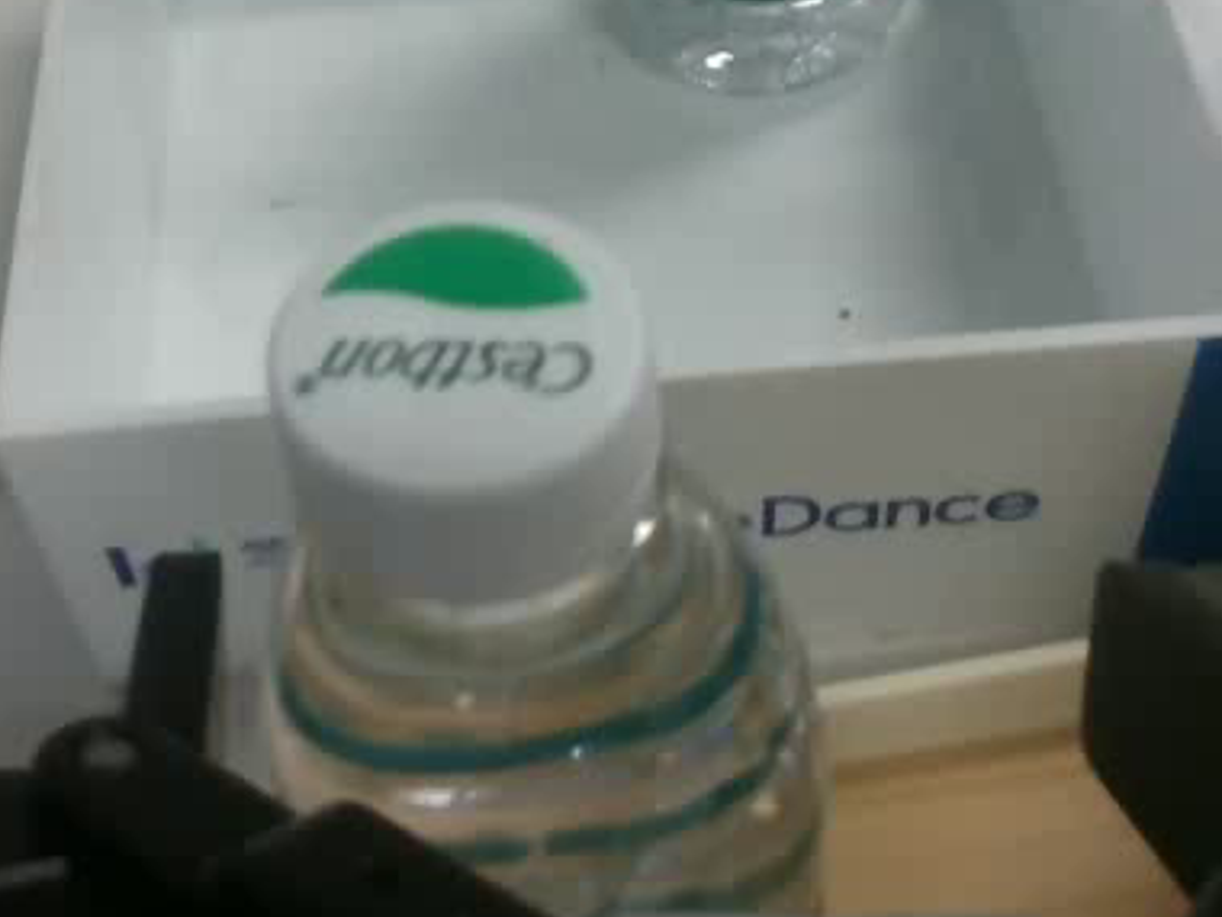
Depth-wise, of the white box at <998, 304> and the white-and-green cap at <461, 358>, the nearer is the white-and-green cap.
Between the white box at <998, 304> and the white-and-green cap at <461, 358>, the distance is 25.6 cm.
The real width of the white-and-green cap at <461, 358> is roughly 3.0 cm.
